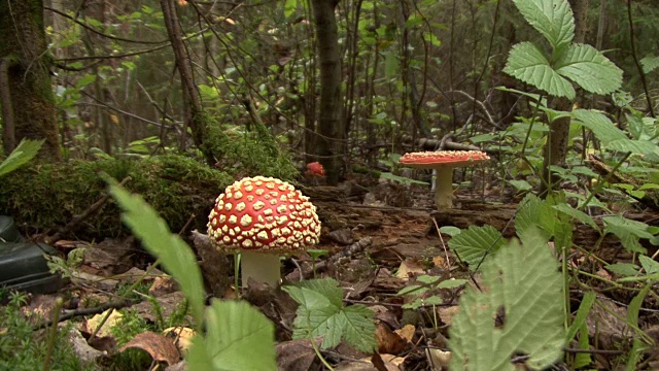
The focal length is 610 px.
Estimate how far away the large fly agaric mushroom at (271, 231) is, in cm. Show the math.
Opposite edges: (316, 207), (242, 283)
Physical size ≈ 8.3 cm
Apparent size = √((316 - 242)² + (283 - 207)²) = 106 px
Depth = focal length × physical size / apparent size = 610 × 8.3 / 106 = 47.8 cm
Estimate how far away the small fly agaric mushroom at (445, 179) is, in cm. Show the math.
Opposite edges: (398, 159), (490, 159)
Physical size ≈ 11.9 cm
Apparent size = 490 - 398 = 92 px
Depth = focal length × physical size / apparent size = 610 × 11.9 / 92 = 78.9 cm
